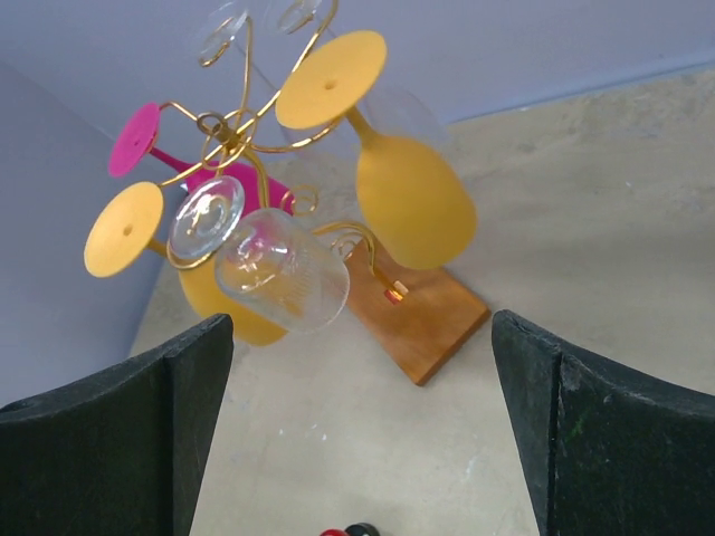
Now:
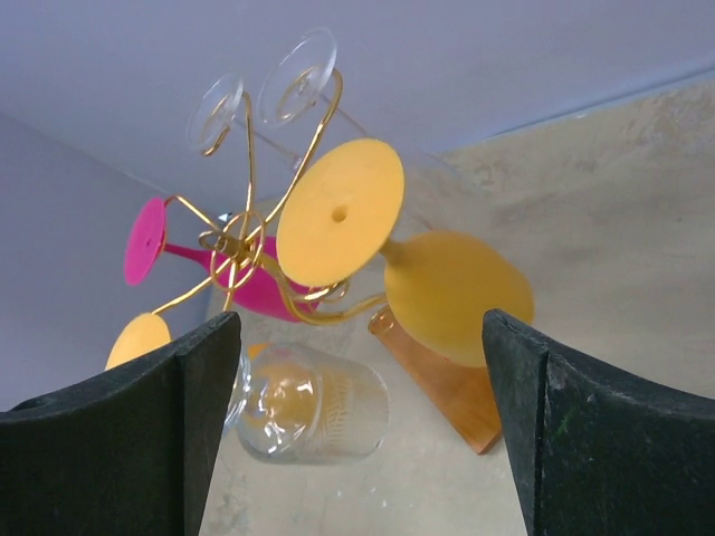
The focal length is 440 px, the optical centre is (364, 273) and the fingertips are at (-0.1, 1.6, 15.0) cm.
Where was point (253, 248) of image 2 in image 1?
[242, 138]
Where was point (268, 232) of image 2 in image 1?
[257, 131]
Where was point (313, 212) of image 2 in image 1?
[308, 85]
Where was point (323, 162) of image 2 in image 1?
[319, 52]
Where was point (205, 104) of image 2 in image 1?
[209, 22]
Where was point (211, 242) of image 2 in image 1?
[208, 125]
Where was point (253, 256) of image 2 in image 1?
[241, 144]
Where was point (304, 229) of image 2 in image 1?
[301, 95]
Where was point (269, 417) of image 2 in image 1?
[247, 261]
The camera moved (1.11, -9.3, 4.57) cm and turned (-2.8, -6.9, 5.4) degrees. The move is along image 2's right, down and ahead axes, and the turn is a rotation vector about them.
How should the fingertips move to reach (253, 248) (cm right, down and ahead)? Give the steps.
In image 1: (242, 138)
Lens distortion: small
Without the rotation = (242, 138) rotated by (2.8, 6.9, -5.4) degrees = (283, 128)
Disparity in y = 128 - 248 = -120 px
Pixels from centre = 128 - 273 = -145 px
Depth = (focal length * move down - pixels from centre * move ahead) / disparity = (440 * (-9.3) - (-145) * 4.57) / (-120) = (-4092 - (-662.65)) / (-120) = -3429.35 / (-120) = 28.6 cm
Right of the camera = (x - centre x) * depth / focal length = (253 - 364) * 28.6 / 440 = -7.2 cm
Down from the camera = (y - centre y) * depth / focal length = (248 - 273) * 28.6 / 440 = -1.6 cm
From the fingertips = (right, down, depth) - fingertips = (-7.2, -1.6, 28.6) - (-0.1, 1.6, 15.0) = (-7.1, -3.2, 13.6) cm
If I closed now, would that point be between the fingertips? no
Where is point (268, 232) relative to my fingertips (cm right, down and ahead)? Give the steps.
In image 1: (257, 131)
Lens distortion: small
Without the rotation = (257, 131) rotated by (2.8, 6.9, -5.4) degrees = (297, 119)
Disparity in y = 119 - 232 = -113 px
Pixels from centre = 119 - 273 = -154 px
Depth = (focal length * move down - pixels from centre * move ahead) / disparity = (440 * (-9.3) - (-154) * 4.57) / (-113) = (-4092 - (-703.78)) / (-113) = -3388.22 / (-113) = 30.0 cm
Right of the camera = (x - centre x) * depth / focal length = (268 - 364) * 30.0 / 440 = -6.5 cm
Down from the camera = (y - centre y) * depth / focal length = (232 - 273) * 30.0 / 440 = -2.8 cm
From the fingertips = (right, down, depth) - fingertips = (-6.5, -2.8, 30.0) - (-0.1, 1.6, 15.0) = (-6.4, -4.4, 15.0) cm
If I closed now, would that point be between the fingertips? no
